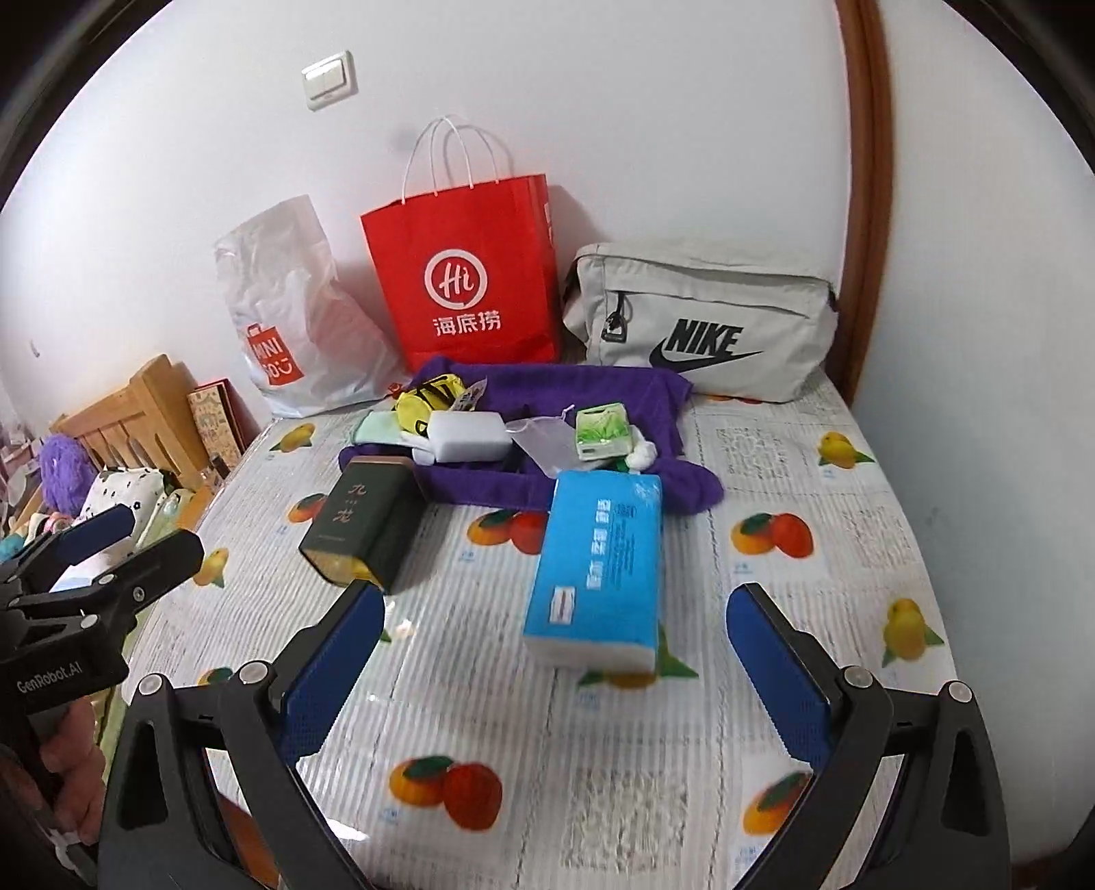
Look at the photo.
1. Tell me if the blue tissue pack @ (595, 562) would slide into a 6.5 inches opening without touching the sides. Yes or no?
Yes
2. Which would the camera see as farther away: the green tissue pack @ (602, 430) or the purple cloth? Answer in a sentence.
Looking at the green tissue pack @ (602, 430) and the purple cloth, the one further back is the purple cloth.
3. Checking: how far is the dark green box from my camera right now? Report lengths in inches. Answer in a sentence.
The dark green box lies at roughly 13.1 inches from the camera.
